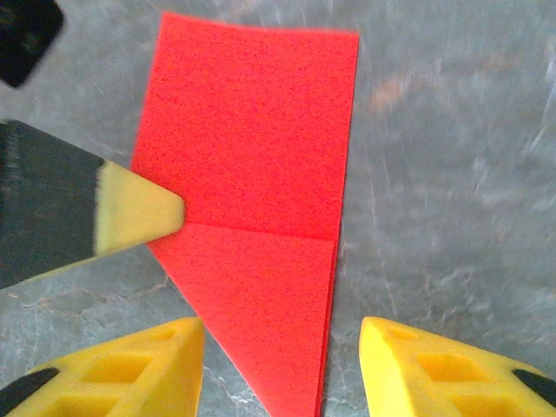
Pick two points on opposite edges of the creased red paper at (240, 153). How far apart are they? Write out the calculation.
Real size ≈ 16.7 cm
Endpoints: (220, 344), (254, 28)
Size in the image = √((254 − 220)² + (344 − 28)²) = 318 px
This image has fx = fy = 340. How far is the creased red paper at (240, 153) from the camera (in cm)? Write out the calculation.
Depth = focal length × real size ÷ size in the image = 340 × 16.7 ÷ 318 = 17.9 cm
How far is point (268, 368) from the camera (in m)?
0.152
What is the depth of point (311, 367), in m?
0.147
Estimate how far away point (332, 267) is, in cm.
15.3
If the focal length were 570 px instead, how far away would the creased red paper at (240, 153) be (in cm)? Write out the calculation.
Depth = focal length × real size ÷ size in the image = 570 × 16.7 ÷ 318 = 29.9 cm
